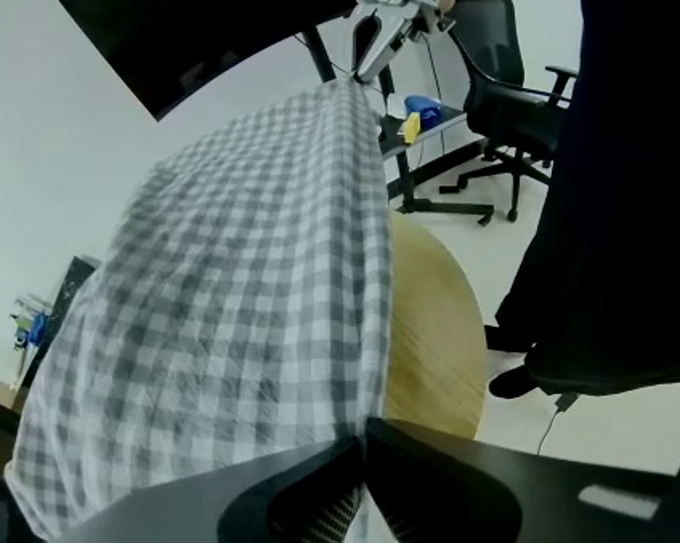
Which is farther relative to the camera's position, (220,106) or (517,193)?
(517,193)

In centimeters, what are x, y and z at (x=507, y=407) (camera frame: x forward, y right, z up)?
(68.7, 62.3, -49.3)

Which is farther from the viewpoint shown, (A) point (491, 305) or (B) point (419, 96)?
(A) point (491, 305)

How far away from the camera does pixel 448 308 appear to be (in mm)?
275

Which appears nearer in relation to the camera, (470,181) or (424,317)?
(424,317)

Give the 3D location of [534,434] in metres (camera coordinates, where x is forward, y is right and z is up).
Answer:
(0.597, 0.711, -0.579)

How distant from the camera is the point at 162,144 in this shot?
839 mm

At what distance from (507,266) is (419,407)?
1054 mm

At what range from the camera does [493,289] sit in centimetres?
96.8

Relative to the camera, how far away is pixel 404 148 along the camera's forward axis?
0.715m

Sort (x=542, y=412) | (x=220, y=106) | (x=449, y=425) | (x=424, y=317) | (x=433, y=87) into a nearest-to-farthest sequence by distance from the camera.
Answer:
(x=449, y=425) → (x=424, y=317) → (x=542, y=412) → (x=220, y=106) → (x=433, y=87)

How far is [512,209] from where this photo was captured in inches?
41.83

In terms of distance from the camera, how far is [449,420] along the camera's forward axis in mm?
205

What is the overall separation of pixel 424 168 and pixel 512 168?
514 mm

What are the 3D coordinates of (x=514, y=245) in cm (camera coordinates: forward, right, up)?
(103.0, 84.7, 15.0)

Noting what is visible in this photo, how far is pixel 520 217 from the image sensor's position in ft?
3.593

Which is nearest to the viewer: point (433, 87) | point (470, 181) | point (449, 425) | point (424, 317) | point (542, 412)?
point (449, 425)

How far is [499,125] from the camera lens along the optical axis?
84.9 cm

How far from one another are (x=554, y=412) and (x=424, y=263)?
89.8 centimetres

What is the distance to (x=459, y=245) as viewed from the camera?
1.129 metres

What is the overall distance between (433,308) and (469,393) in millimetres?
109

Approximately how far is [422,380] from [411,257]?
171mm

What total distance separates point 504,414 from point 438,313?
785mm
